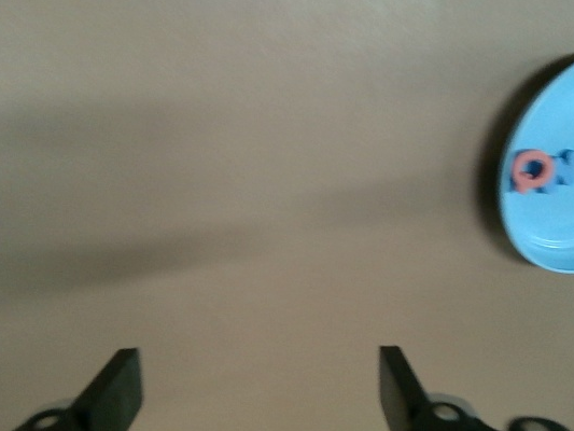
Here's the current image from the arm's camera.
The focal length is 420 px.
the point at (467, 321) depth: 15.9 inches
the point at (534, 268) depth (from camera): 15.6 inches
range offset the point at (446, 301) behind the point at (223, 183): 3.0 inches
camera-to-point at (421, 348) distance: 15.9 inches
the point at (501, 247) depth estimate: 15.0 inches
